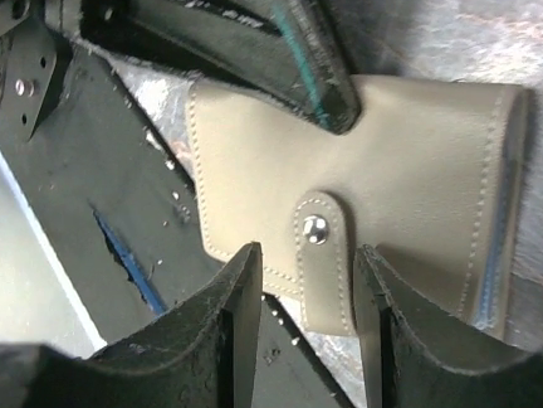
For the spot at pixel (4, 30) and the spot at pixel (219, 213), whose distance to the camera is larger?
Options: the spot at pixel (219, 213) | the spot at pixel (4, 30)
the spot at pixel (219, 213)
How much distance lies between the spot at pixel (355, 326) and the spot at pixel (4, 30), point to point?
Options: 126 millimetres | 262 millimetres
126 millimetres
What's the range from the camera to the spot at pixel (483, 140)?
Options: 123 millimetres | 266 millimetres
123 millimetres
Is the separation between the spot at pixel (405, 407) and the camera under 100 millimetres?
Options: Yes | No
Yes
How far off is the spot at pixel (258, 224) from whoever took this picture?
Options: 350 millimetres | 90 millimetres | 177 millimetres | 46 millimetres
177 millimetres
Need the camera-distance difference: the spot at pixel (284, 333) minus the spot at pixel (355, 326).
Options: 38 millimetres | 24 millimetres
38 millimetres
